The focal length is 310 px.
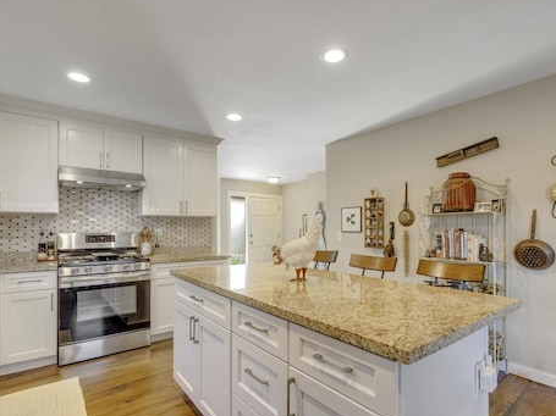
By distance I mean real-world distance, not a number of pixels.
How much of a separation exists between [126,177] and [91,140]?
18.7 inches

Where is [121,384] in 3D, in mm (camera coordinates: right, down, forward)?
(-1190, 1361, 2331)

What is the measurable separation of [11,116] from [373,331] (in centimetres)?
348

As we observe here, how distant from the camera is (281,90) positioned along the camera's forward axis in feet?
8.61

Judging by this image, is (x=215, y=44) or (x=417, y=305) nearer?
(x=417, y=305)

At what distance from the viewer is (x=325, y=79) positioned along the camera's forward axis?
7.93 feet

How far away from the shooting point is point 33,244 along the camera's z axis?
310cm

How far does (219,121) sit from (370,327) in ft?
9.49

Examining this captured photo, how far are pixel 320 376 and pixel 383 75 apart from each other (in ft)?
7.03

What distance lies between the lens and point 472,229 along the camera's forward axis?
8.80 feet

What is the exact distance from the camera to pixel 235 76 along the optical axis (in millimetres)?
2400

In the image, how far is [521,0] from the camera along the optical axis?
156cm

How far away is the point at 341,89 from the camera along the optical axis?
257cm

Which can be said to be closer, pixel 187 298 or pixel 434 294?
pixel 434 294

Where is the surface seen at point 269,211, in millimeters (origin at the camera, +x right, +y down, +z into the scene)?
(-186, 109, 7513)

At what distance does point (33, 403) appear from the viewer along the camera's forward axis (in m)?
2.10

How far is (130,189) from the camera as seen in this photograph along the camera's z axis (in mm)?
3538

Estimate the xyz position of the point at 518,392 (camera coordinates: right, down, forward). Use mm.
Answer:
(1777, 1361, 2100)

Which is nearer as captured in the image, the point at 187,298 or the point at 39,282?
the point at 187,298

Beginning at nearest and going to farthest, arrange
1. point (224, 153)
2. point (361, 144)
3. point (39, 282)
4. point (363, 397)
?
point (363, 397) < point (39, 282) < point (361, 144) < point (224, 153)

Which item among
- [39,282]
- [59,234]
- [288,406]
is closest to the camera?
[288,406]

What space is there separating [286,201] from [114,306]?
5081 mm

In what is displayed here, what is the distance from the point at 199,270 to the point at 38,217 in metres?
2.04
